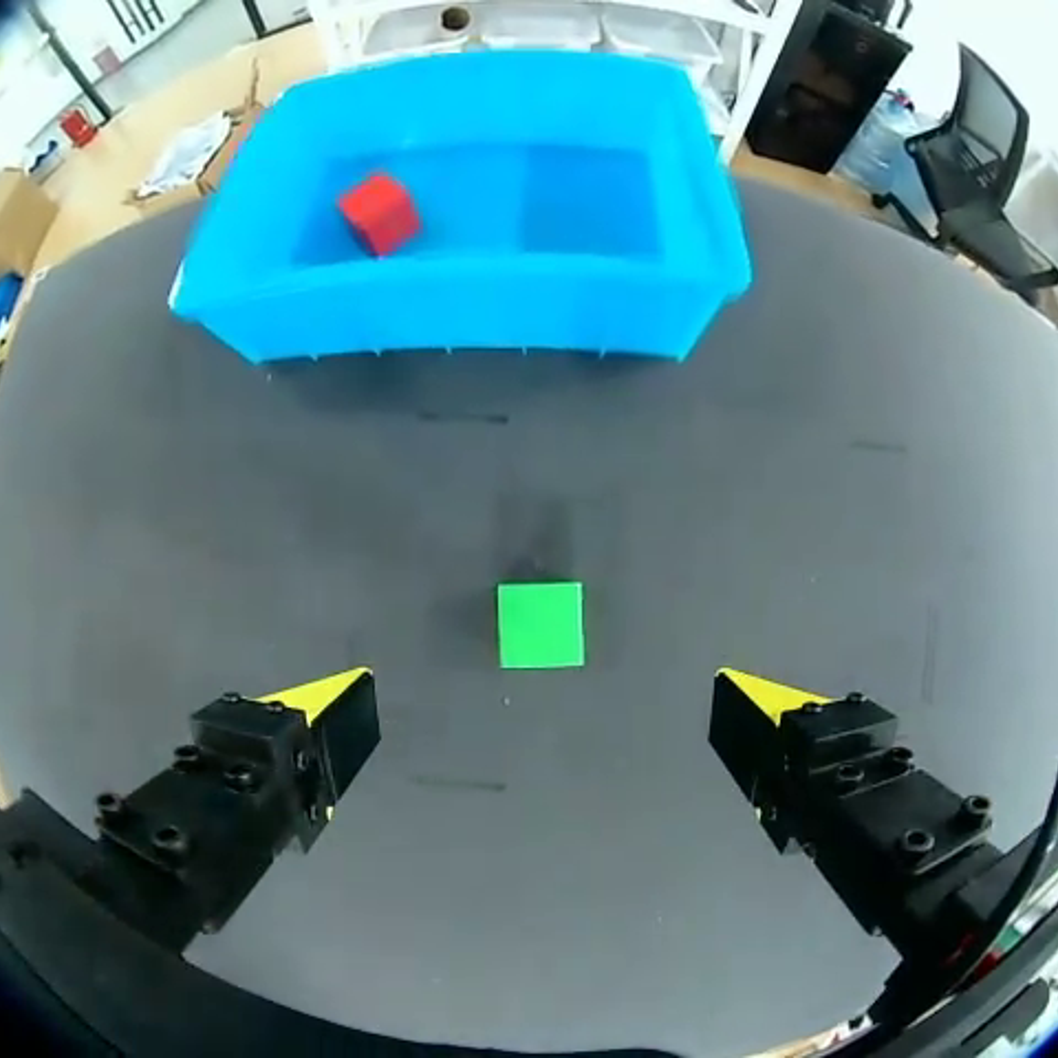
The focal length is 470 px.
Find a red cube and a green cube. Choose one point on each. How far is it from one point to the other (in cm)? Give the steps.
Red cube: pixel (382, 212), depth ≈ 17.2 cm
Green cube: pixel (541, 622), depth ≈ 15.4 cm
Gap across the image ≈ 19.3 cm
Depth gap = 17.2 − 15.4 = 1.8 cm
Total distance = √(gap across the image² + depth gap²) = √(19.3² + 1.8²) = 19.4 cm
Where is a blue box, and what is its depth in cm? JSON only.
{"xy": [461, 331], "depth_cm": 17.8}
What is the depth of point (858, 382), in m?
0.20
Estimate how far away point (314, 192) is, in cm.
20.2
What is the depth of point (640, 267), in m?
0.13
